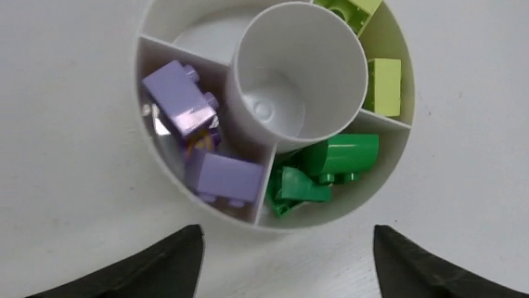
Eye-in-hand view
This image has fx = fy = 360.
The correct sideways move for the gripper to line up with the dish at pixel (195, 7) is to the left.
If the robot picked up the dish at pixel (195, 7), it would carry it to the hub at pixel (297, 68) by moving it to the right in the frame.
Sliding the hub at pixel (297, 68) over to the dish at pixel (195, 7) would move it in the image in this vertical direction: up.
